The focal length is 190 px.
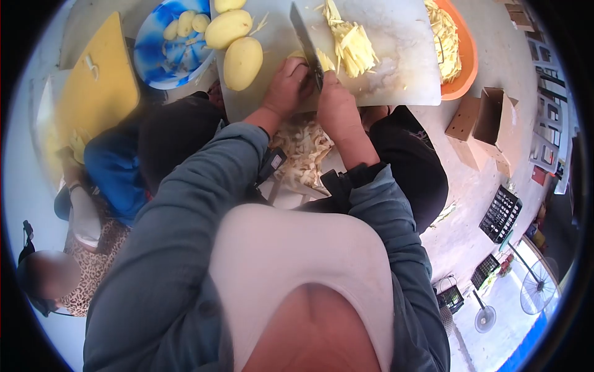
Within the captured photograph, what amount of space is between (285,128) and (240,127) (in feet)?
1.14

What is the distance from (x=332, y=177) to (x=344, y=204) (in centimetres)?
5.0

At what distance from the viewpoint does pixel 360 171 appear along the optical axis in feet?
0.91

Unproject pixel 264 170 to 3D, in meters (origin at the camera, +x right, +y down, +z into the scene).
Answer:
(-0.050, -0.018, 0.313)

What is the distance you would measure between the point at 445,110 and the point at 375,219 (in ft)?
2.66

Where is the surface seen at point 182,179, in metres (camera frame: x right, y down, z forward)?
(-0.121, -0.001, 0.180)

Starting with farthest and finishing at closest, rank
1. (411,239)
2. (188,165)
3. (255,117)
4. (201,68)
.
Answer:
(201,68) > (255,117) > (411,239) > (188,165)

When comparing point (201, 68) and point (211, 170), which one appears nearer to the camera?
point (211, 170)

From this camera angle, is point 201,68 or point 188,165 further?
point 201,68

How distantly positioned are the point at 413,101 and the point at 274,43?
355mm

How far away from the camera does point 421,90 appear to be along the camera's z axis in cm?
36.2

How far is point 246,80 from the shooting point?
31.7 cm

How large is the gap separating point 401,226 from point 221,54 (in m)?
0.46

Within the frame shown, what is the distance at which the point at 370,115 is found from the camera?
61.2 centimetres

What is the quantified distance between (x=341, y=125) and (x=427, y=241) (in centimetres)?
124.2

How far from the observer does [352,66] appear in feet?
1.11

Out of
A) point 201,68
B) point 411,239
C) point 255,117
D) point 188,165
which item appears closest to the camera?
point 188,165

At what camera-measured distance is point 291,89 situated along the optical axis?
1.028 feet

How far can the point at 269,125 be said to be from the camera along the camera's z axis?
31.9 centimetres

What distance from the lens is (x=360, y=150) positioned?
0.27 m

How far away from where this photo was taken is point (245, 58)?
0.941ft

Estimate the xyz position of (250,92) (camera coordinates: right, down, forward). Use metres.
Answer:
(-0.094, -0.188, 0.369)
